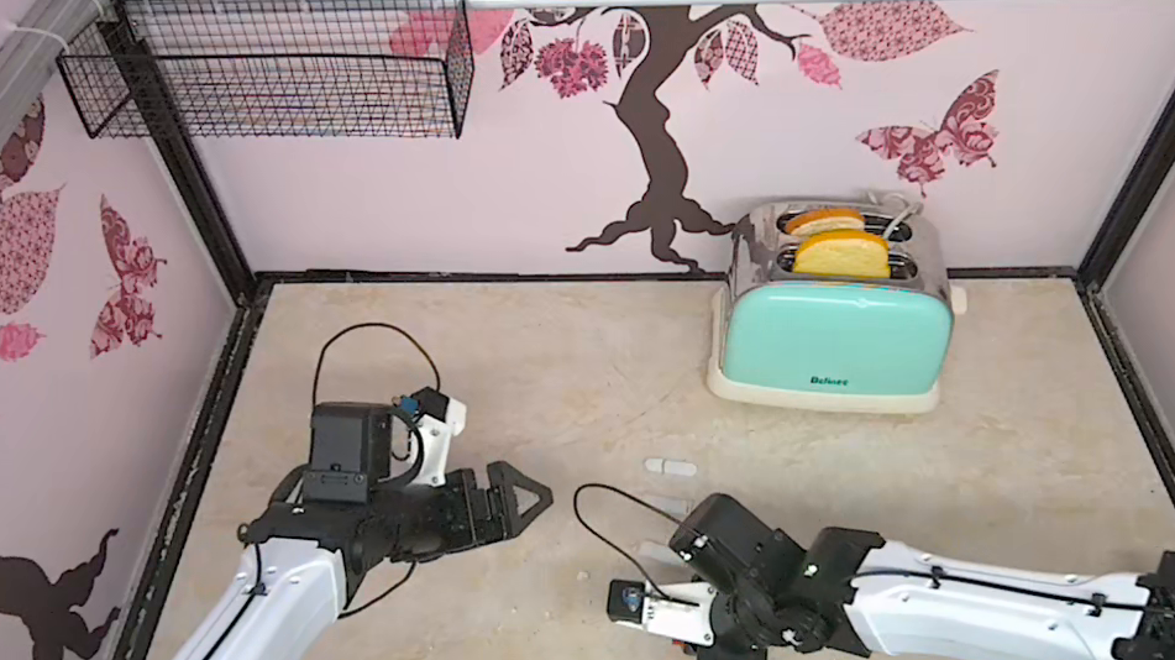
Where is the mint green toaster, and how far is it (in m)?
(823, 310), 0.983 m
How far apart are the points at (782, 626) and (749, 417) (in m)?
0.473
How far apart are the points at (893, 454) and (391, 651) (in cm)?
59.9
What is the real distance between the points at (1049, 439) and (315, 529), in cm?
84.6
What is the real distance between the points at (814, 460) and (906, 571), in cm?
46.5
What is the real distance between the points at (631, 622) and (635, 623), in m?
0.003
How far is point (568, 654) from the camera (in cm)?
90.3
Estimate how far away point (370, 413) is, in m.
0.698
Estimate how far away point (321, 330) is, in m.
1.186
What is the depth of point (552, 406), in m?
1.097
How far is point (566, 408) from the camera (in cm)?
109.7
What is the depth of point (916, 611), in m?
0.564
